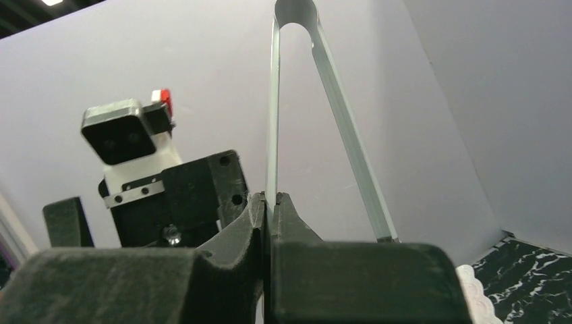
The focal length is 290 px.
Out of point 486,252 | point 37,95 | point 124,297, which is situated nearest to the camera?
point 124,297

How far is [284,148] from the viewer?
27.50 inches

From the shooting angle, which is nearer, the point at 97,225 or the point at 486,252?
the point at 97,225

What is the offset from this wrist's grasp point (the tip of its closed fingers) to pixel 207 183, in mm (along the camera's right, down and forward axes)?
(-52, -3, 72)

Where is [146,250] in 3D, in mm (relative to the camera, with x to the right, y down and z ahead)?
(-16, 10, 34)

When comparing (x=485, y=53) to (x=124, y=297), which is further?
(x=485, y=53)

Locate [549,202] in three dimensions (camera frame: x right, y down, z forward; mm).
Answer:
(597, 86, 657)

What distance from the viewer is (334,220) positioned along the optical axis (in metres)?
0.727

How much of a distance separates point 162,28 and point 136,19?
5.7cm

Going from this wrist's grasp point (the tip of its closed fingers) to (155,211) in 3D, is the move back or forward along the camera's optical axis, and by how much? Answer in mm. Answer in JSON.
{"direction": "forward", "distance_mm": 80}

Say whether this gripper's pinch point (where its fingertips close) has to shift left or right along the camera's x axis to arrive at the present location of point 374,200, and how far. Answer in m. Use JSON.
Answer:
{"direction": "right", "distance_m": 0.046}

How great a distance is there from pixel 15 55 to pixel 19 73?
0.038 metres

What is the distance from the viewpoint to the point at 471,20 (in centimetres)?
63.4

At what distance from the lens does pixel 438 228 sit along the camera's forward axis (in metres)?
0.785

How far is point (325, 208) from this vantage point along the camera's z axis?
72.2 cm

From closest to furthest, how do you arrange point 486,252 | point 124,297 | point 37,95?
1. point 124,297
2. point 37,95
3. point 486,252

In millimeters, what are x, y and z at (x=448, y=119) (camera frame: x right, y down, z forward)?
(436, -122, 783)

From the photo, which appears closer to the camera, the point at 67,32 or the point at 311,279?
the point at 311,279

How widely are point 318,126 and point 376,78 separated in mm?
198

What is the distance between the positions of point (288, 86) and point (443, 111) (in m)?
0.427

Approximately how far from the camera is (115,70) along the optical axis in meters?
0.638

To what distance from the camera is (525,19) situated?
1.793 ft

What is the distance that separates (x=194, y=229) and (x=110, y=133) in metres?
0.093

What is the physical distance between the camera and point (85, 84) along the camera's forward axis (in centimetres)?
63.0

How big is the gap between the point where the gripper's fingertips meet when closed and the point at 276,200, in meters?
0.020

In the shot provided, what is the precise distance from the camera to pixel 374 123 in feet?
2.433

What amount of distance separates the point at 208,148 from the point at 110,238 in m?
0.298
